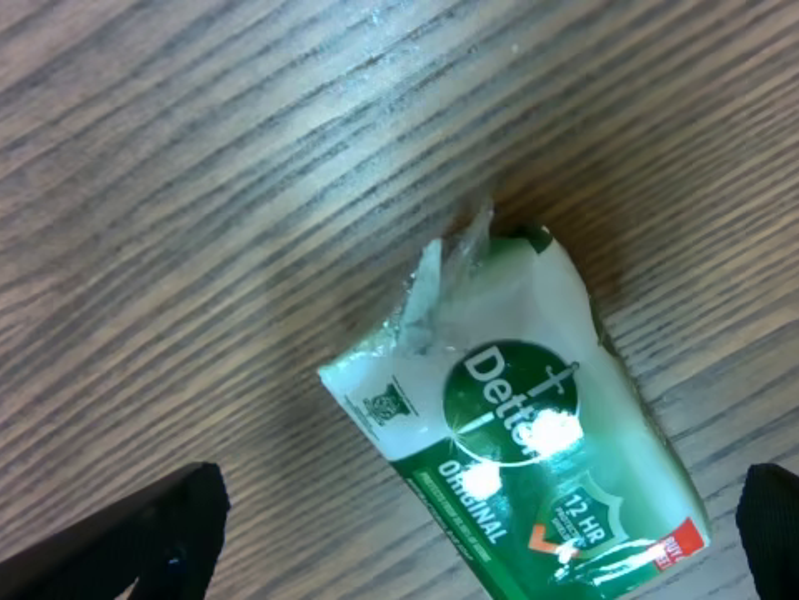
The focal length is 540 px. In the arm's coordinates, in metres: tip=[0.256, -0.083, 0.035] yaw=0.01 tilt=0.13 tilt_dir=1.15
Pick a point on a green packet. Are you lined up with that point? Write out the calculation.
Green packet: at (485, 390)
Going straight down, the gripper lands at: (469, 441)
Error right in the image ≈ 0.003 m
Error up in the image ≈ 0.012 m
Image right, in the arm's axes = (cos(yaw), sin(yaw)) = (cos(0.01), sin(0.01)) = (1.000, 0.010)
Image up, in the arm's axes = (-sin(yaw), cos(yaw)) = (-0.010, 1.000)
Move = error right × image right + error up × image up = 0.003 × (1.000, 0.010) + 0.012 × (-0.010, 1.000) = (0.003, 0.012) m
New position = tip + move = (0.256, -0.083) + (0.003, 0.012) = (0.259, -0.071) m
Length of the move = √(0.003² + 0.012²) = 0.012 m
Lined up (within 0.02 m)? 0.012 < 0.02, so yes
